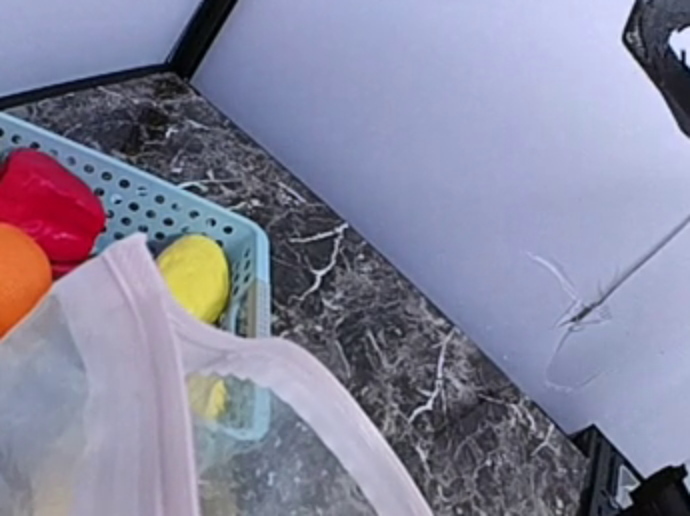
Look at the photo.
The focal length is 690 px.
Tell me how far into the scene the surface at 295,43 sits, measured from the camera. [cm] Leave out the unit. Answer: 84.5
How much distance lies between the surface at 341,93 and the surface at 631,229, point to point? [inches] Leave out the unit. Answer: 15.1
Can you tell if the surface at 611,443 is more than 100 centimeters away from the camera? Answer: No
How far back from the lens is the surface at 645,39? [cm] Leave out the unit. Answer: 16.4
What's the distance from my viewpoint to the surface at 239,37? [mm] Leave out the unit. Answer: 870
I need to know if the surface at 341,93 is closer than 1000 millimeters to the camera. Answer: Yes
